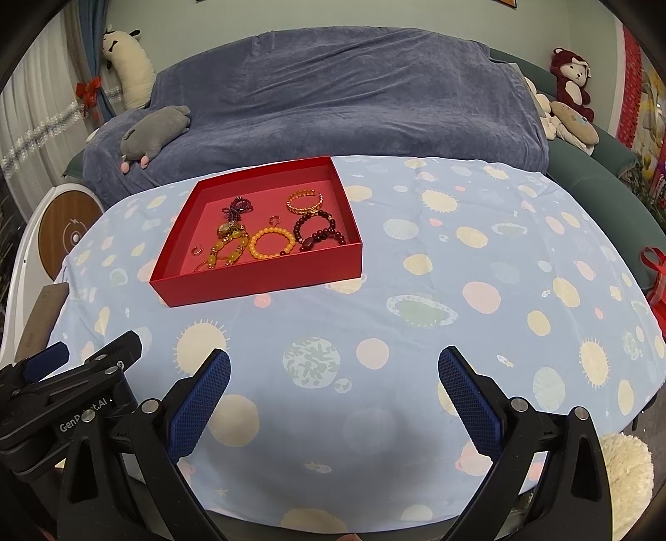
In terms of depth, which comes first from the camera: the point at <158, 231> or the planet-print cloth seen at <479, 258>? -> The planet-print cloth seen at <479, 258> is the nearer one.
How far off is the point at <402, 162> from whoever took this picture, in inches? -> That's 19.2 in.
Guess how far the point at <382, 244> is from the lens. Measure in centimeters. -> It's about 31.9 cm away.
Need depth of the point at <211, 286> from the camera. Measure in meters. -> Estimated at 0.256 m.
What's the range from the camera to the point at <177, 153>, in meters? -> The camera is 0.855 m from the point at <177, 153>.
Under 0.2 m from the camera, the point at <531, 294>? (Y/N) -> N.
